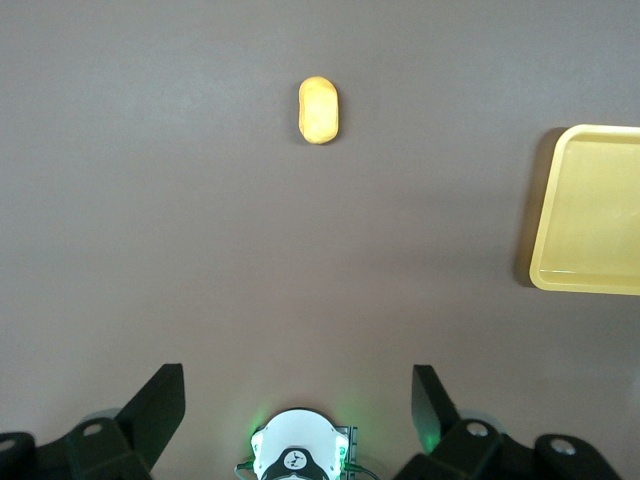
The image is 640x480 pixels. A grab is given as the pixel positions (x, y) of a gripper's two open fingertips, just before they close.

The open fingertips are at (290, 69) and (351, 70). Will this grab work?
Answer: No

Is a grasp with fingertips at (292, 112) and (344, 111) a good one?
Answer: Yes

